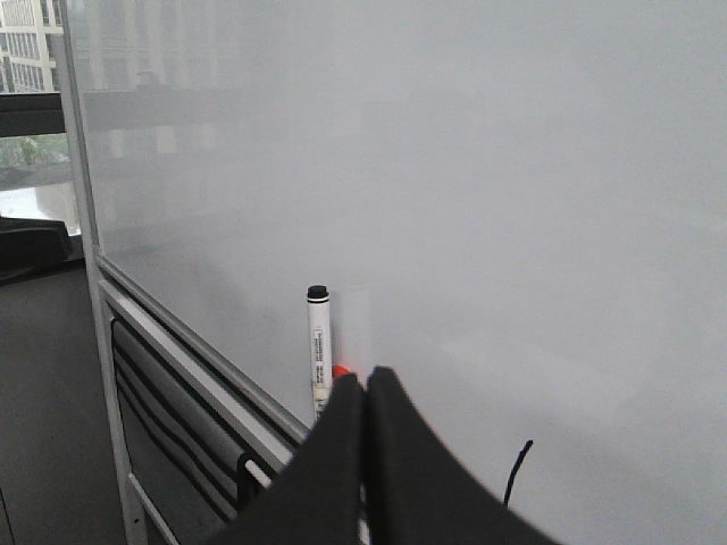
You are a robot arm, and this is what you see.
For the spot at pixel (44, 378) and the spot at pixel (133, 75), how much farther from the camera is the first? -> The spot at pixel (44, 378) is 31.1 centimetres farther back.
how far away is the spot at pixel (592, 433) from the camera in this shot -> Approximately 25.5 centimetres.
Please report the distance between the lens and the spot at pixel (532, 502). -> Around 29.3 centimetres.
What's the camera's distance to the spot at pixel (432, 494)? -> 7.1 centimetres from the camera.
